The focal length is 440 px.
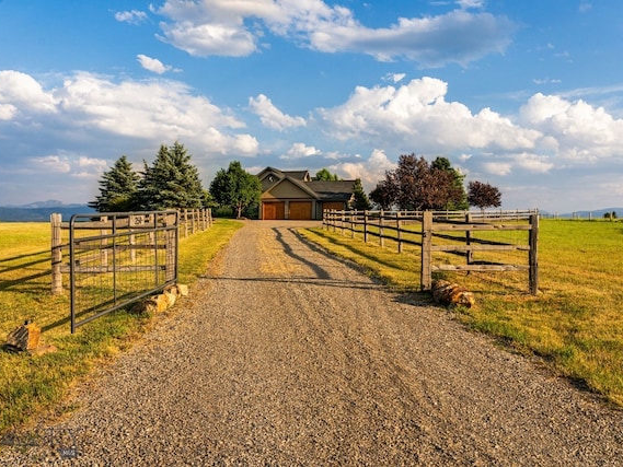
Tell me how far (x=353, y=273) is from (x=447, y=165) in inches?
2631

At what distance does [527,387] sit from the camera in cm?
493

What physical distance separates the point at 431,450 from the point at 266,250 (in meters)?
14.8

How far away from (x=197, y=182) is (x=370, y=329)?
40.8 meters

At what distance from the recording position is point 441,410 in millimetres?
4280

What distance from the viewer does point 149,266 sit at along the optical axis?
10168mm

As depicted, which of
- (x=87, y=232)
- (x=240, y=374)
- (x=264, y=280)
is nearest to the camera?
(x=240, y=374)

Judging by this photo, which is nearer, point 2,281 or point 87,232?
point 2,281

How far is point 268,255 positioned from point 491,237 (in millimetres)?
16386

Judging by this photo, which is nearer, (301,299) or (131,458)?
(131,458)

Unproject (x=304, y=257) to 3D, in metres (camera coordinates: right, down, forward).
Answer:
(-0.24, 0.87, 15.85)

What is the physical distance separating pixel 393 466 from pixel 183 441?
5.65ft

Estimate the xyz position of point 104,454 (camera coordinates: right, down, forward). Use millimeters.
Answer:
(-1659, 1772, 3487)

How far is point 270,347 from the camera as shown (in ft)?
20.0

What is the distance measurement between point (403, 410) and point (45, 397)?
3575 millimetres

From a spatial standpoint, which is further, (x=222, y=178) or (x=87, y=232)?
(x=222, y=178)

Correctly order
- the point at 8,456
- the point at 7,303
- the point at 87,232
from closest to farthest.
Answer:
the point at 8,456, the point at 7,303, the point at 87,232

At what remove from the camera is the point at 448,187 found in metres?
60.7

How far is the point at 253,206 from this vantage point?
2413 inches

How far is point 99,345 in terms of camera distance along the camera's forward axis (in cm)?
600

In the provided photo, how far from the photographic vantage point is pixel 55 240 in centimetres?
944

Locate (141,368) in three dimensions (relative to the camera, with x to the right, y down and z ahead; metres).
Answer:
(-2.09, 1.66, 5.36)

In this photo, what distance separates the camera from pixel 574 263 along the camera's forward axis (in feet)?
51.2
